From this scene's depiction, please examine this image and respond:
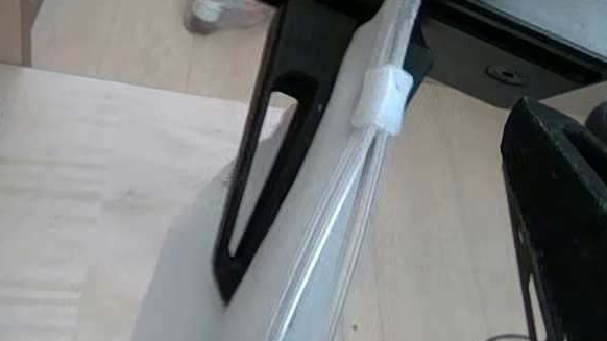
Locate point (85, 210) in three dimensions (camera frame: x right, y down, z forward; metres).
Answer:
(-0.108, 0.020, 0.325)

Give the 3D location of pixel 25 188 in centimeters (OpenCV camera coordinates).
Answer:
(-13.9, 0.9, 32.4)

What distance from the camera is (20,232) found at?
30.7 cm

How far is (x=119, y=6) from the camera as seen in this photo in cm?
152.2

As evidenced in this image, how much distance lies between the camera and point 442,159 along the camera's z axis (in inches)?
62.48

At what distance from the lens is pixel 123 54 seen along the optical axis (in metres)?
1.429

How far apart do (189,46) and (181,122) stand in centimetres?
118.2

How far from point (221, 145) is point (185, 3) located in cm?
131.5

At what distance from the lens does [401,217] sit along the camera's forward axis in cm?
143.2

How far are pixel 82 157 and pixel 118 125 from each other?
0.103ft

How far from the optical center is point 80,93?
37.5 centimetres

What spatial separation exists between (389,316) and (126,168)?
0.988m

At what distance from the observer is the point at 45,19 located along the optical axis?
1.415 meters

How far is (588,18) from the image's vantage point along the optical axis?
177mm

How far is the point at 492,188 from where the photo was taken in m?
1.554

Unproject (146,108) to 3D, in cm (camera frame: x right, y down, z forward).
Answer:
(-9.1, -3.5, 38.0)

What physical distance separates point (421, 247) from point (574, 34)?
125.0cm
